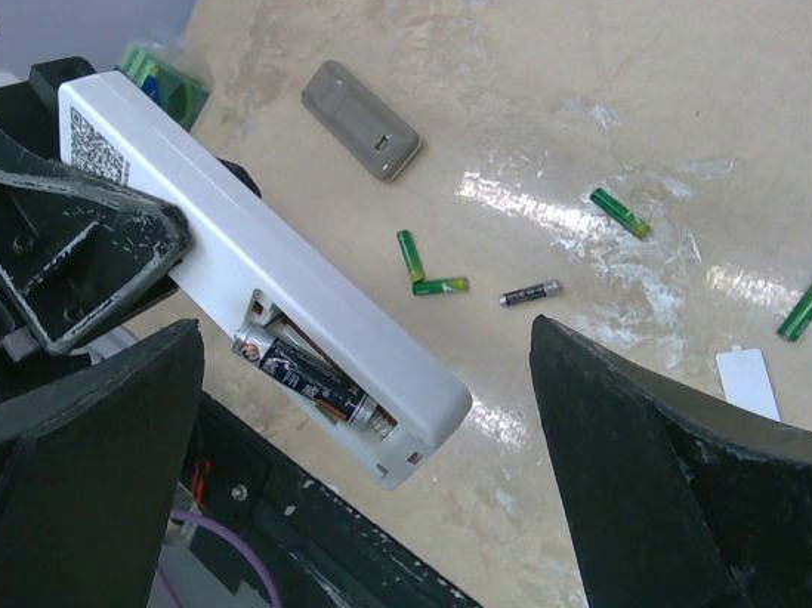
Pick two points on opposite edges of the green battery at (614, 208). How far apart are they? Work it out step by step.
Real size ≈ 4.5 cm
Edge pixels: (593, 191), (647, 235)
Size in pixels = sqrt((647 - 593)^2 + (235 - 191)^2) = 70 px
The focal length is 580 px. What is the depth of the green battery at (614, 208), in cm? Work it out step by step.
Depth = focal length * real size / size in pixels = 580 * 4.5 / 70 = 37.3 cm
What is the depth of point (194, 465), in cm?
53.0
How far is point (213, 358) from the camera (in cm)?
56.2
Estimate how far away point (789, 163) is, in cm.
34.2
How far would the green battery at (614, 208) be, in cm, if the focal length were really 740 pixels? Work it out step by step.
Depth = focal length * real size / size in pixels = 740 * 4.5 / 70 = 47.6 cm
